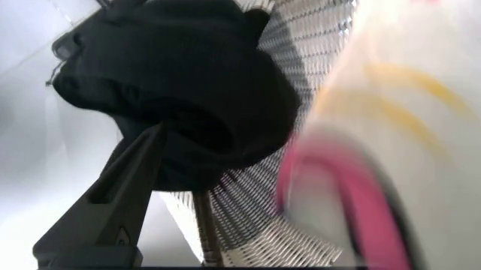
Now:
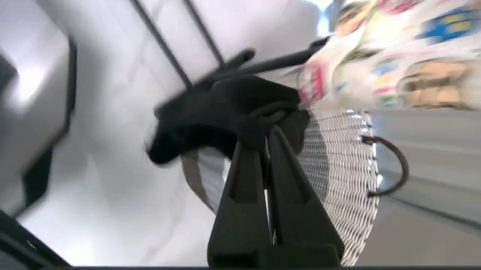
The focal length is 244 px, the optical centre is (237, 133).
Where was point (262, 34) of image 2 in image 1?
out of view
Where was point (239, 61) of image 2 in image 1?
out of view
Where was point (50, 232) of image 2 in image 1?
out of view
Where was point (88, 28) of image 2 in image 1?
out of view
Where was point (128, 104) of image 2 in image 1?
out of view
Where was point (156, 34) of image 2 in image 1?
out of view
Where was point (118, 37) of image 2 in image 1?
out of view
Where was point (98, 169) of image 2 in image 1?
out of view
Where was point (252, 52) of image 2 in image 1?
out of view
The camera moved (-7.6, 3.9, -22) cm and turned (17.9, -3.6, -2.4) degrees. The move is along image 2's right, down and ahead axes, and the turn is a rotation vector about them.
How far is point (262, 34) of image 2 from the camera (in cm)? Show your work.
In image 1: out of view, so can't triangulate
Estimated depth: about 89.3 cm
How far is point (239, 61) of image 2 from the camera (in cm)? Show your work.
In image 1: out of view, so can't triangulate
Estimated depth: about 81.9 cm
